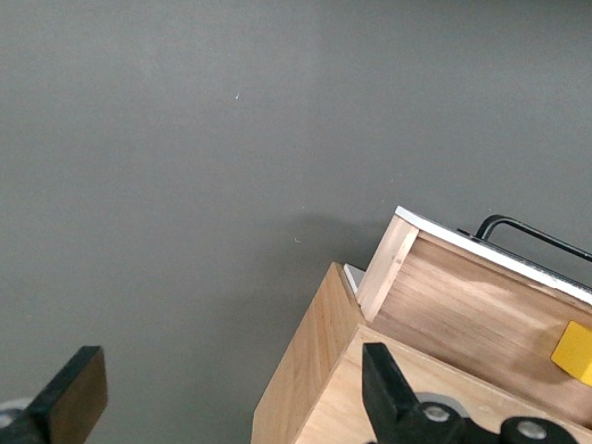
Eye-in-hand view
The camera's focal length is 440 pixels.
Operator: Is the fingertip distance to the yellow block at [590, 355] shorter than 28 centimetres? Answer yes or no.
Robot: no
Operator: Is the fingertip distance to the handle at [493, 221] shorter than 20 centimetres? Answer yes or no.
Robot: no
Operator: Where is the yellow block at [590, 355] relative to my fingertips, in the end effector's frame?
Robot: right: 33.2 centimetres, down: 10.8 centimetres and forward: 25.9 centimetres
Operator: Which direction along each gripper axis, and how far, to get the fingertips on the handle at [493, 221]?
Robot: right: 23.6 centimetres, up: 2.4 centimetres and forward: 27.0 centimetres
